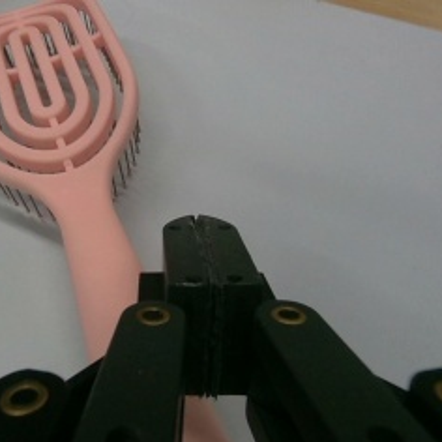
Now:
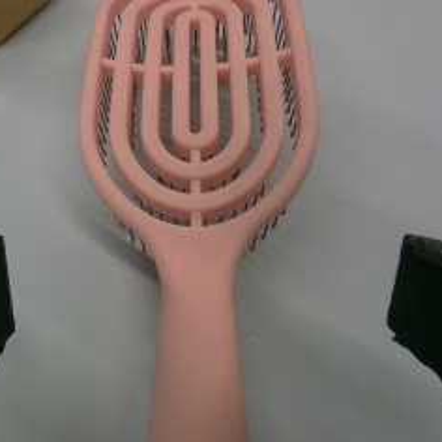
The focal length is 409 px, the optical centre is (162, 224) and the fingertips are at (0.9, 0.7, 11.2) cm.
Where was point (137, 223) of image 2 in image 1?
[21, 181]
